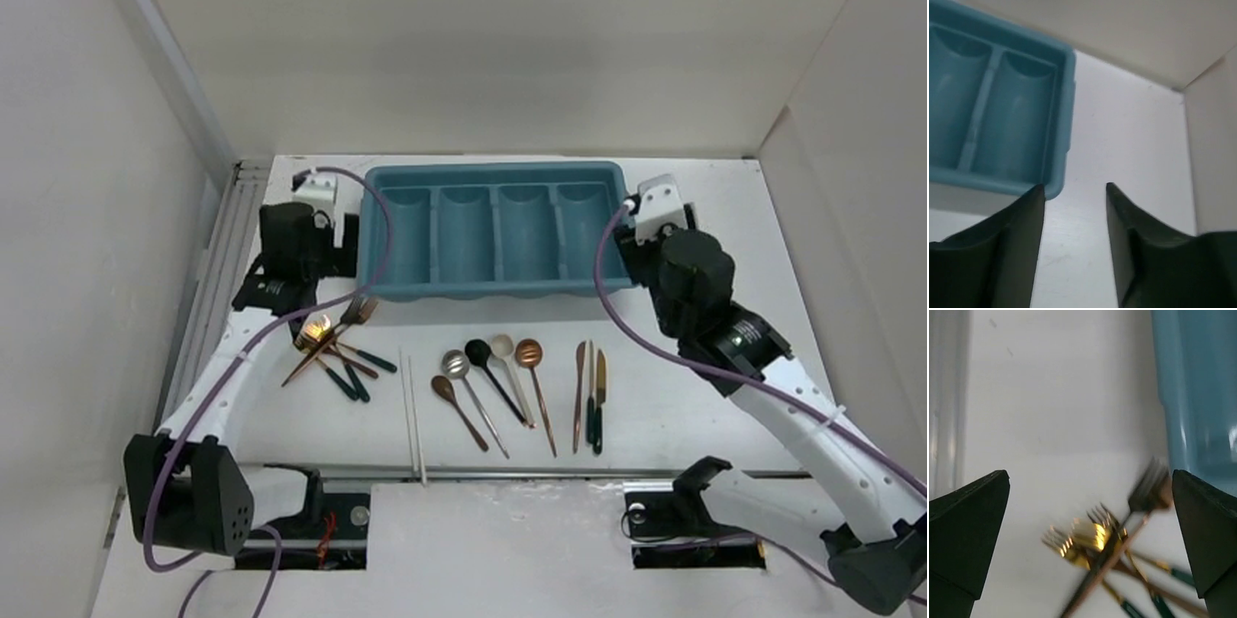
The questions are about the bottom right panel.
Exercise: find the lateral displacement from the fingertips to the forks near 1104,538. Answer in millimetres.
12 millimetres to the right, approximately.

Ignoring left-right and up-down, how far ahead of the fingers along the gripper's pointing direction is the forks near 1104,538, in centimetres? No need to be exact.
Approximately 4 centimetres.

